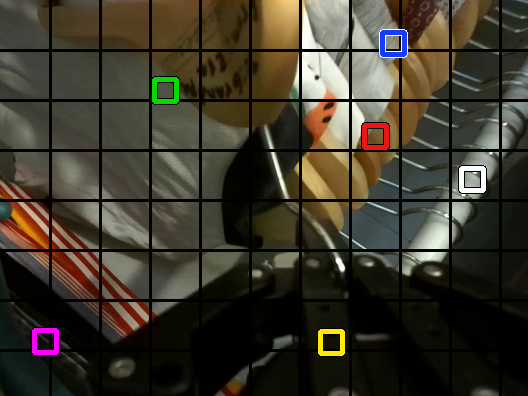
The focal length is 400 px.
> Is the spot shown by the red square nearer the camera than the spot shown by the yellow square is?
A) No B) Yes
A) No
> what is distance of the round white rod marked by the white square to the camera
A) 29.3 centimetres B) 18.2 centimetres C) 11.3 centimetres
A) 29.3 centimetres
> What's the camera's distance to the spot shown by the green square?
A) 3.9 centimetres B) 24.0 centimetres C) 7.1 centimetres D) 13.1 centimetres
B) 24.0 centimetres
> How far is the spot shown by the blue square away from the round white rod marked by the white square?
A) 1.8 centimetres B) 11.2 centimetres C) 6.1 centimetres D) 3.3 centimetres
B) 11.2 centimetres
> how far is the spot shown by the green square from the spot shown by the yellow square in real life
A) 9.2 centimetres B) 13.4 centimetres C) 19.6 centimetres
C) 19.6 centimetres
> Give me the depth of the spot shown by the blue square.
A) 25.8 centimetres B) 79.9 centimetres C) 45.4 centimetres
A) 25.8 centimetres
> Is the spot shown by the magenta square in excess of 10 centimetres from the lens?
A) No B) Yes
B) Yes
